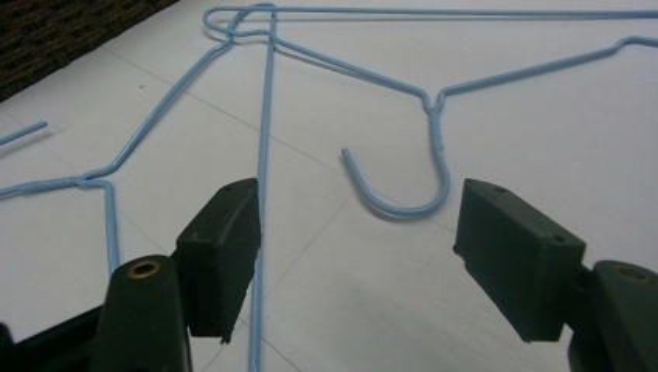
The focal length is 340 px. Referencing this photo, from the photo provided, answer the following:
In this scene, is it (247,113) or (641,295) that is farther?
(247,113)

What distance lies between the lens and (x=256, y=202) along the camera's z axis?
0.313ft

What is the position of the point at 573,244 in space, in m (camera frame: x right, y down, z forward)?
(0.048, 0.012, 0.066)

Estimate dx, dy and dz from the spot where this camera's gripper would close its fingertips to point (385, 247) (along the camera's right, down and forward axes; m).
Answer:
(0.019, 0.024, 0.053)

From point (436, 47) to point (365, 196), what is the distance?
15.0cm

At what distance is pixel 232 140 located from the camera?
0.721ft

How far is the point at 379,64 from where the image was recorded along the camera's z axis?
253mm

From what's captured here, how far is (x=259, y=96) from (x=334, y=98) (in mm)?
54

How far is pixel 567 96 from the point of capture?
0.216 metres

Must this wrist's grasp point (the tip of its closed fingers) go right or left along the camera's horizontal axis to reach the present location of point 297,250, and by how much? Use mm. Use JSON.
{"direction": "left", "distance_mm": 24}

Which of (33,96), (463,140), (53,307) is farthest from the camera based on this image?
(33,96)

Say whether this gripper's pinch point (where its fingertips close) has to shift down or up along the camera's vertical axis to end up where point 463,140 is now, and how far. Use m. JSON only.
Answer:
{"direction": "up", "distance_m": 0.034}

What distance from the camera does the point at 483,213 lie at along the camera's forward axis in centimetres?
8.7

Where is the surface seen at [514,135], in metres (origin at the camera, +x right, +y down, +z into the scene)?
(0.111, -0.030, 0.201)

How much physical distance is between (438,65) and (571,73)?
88 millimetres

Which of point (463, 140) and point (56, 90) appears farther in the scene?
point (56, 90)

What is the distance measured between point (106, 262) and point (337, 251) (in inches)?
4.75

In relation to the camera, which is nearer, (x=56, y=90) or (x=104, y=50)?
(x=56, y=90)

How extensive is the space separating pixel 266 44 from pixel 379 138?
0.144 metres

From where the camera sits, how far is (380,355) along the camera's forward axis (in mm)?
137

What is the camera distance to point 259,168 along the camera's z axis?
0.202 metres

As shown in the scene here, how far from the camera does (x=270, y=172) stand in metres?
0.200

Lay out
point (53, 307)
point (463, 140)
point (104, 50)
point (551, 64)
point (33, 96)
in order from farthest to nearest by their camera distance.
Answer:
point (104, 50)
point (33, 96)
point (551, 64)
point (463, 140)
point (53, 307)

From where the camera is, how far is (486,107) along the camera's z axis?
0.712 feet

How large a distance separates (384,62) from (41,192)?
0.245 m

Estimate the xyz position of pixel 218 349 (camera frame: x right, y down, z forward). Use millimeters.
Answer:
(-48, 71, 145)

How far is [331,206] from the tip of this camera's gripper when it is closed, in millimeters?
71
